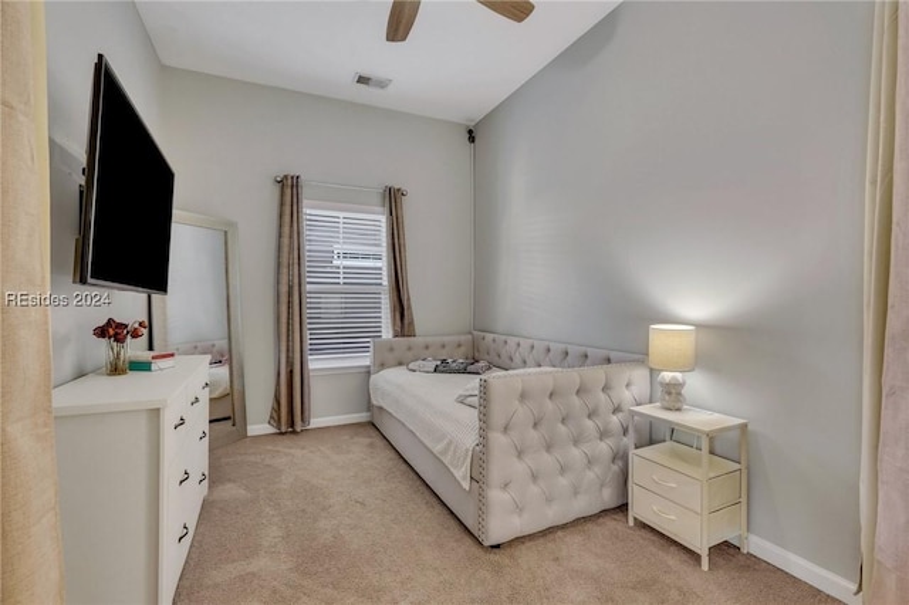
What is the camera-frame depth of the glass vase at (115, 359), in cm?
188.1
